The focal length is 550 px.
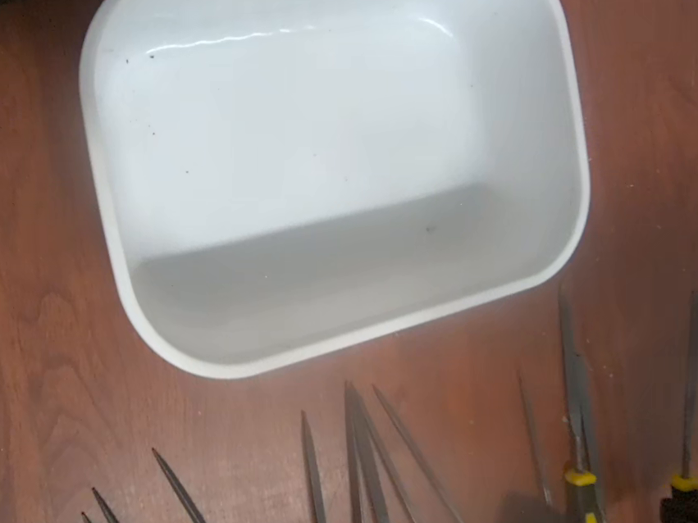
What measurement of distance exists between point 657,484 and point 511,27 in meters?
0.321

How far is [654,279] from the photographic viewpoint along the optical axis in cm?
43.9

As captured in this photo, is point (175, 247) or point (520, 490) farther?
point (520, 490)

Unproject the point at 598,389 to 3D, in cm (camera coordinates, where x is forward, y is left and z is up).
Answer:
(41.9, -16.1, -7.8)

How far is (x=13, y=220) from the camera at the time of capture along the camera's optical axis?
0.785 ft

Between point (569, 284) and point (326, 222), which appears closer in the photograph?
point (326, 222)

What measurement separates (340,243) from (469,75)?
12.7cm

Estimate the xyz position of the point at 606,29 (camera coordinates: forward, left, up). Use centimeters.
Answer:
(40.7, -17.2, 15.1)

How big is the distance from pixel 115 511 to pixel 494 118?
0.291 meters

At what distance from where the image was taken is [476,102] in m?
0.347

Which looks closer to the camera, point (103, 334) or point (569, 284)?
point (103, 334)

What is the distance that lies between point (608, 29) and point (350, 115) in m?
0.211

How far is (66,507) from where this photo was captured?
26.2 centimetres

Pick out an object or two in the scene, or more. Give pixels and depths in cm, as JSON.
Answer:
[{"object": "empty white storage box", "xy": [323, 331], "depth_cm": 25.8}]

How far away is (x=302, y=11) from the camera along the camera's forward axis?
11.01 inches

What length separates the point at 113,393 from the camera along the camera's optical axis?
268 mm

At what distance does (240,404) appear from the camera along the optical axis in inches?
11.84

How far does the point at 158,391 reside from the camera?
0.279 metres
